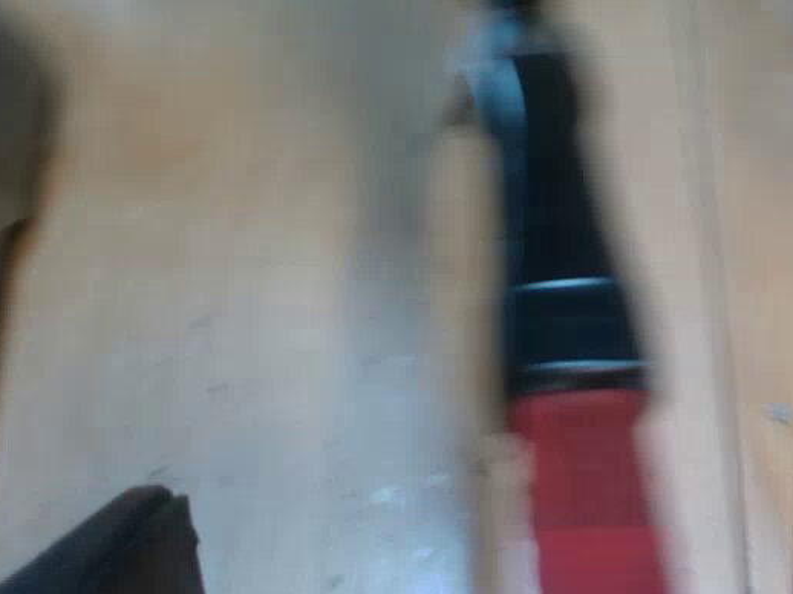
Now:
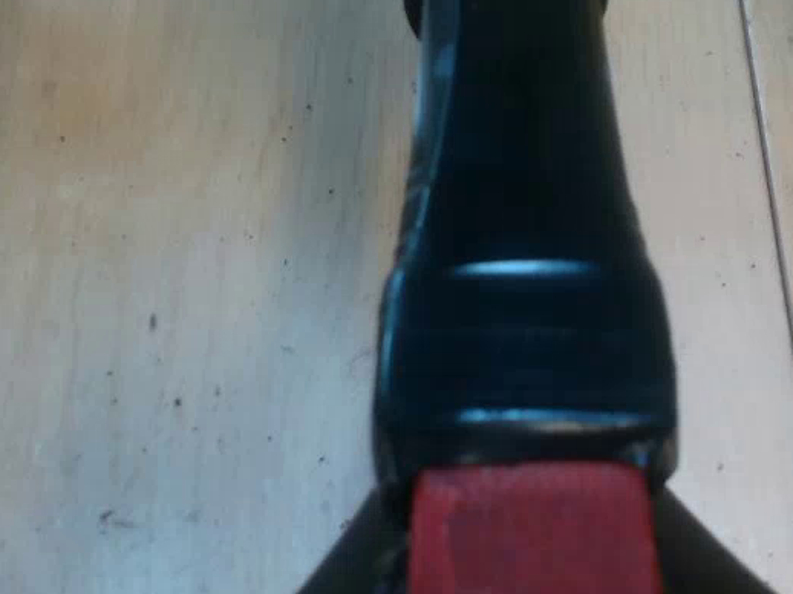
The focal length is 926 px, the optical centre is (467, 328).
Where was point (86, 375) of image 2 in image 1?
[137, 369]
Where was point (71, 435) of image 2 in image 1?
[121, 417]
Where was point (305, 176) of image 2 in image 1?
[329, 217]
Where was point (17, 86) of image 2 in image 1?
[94, 126]
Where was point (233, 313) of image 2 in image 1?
[262, 325]
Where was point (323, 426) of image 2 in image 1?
[330, 423]
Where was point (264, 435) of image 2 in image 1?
[280, 428]
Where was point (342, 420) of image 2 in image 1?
[346, 419]
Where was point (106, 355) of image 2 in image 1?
[155, 354]
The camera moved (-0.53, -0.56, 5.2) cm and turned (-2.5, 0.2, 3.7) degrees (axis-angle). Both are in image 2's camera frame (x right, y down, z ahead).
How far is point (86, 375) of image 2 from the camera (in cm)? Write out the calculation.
Same point in image 1: (137, 369)
Lens distortion: small
Corrected for the turn = (137, 369) rotated by (2.5, -0.2, -3.7) degrees = (136, 350)
Shift in x = 136 - 86 = 50 px
Pixels from centre = 136 - 467 = -331 px
Depth = (focal length × move right - pixels from centre × move ahead) / shift = (926 × (-0.53) - (-331) × 5.2) / 50 = (-490.78 - (-1721.2)) / 50 = 1230.42 / 50 = 24.6 cm
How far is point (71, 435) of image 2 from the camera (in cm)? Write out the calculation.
Same point in image 1: (121, 417)
Lens distortion: small
Corrected for the turn = (121, 417) rotated by (2.5, -0.2, -3.7) degrees = (124, 399)
Shift in x = 124 - 71 = 53 px
Pixels from centre = 124 - 467 = -343 px
Depth = (focal length × move right - pixels from centre × move ahead) / shift = (926 × (-0.53) - (-343) × 5.2) / 53 = (-490.78 - (-1783.6)) / 53 = 1292.82 / 53 = 24.4 cm
